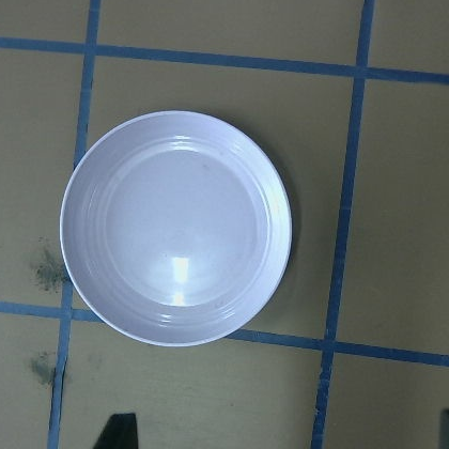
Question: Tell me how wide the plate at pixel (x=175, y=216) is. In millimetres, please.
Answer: 199 mm

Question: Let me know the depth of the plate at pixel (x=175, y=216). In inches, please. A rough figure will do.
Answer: 17 in

